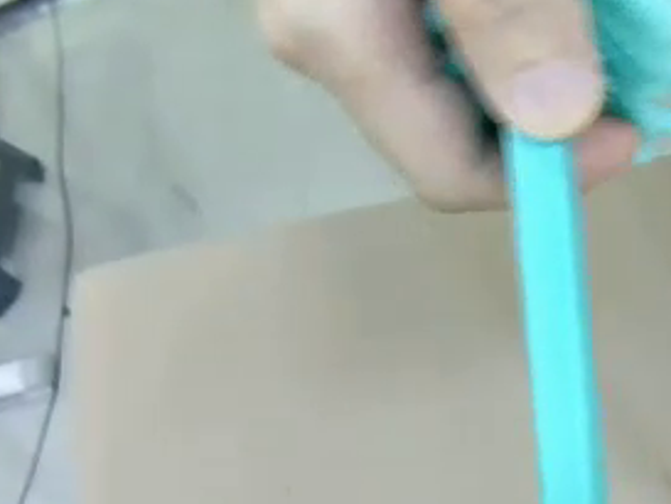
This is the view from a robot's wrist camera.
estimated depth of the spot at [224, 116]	1.70 m
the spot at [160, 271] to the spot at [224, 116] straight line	1.21 m
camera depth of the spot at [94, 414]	0.50 m
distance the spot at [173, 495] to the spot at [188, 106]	1.35 m
